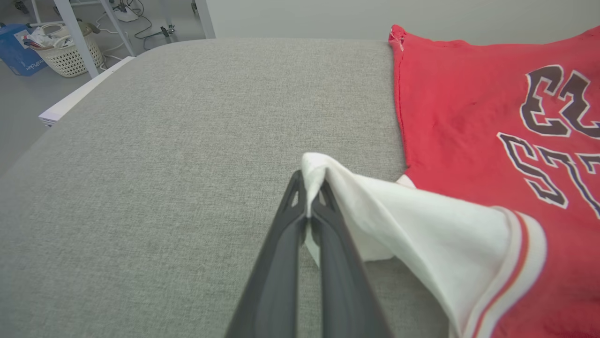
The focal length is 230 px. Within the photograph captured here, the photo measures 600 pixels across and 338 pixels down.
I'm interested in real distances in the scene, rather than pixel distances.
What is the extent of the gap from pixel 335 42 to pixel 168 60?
9.41 inches

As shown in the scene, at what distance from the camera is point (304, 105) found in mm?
223

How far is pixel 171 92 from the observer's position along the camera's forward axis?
0.255m

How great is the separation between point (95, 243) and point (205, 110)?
0.460 feet

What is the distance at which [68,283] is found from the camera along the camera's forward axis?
13.2 centimetres

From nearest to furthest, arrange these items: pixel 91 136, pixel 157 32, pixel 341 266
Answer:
1. pixel 341 266
2. pixel 91 136
3. pixel 157 32

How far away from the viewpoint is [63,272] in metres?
0.136

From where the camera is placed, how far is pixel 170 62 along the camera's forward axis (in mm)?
309

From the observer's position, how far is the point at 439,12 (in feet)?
1.614

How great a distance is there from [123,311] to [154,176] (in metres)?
0.093

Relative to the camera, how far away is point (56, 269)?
13.7 centimetres

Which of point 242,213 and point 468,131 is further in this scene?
point 468,131

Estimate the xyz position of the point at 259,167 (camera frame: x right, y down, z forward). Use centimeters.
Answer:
(-3.1, 0.5, 17.9)

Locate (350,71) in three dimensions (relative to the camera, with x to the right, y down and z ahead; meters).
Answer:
(0.060, -0.105, 0.264)

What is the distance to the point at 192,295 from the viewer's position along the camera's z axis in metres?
0.128

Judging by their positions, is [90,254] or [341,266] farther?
[90,254]

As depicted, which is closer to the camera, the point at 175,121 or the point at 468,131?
the point at 468,131

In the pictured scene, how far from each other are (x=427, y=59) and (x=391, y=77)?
5.8cm

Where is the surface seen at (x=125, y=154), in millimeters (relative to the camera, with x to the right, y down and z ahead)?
(-151, -6, 196)

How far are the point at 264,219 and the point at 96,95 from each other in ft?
0.947

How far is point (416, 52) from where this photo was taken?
0.912 ft

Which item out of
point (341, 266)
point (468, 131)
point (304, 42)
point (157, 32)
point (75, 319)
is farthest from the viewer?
point (157, 32)

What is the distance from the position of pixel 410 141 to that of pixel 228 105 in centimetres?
17.1
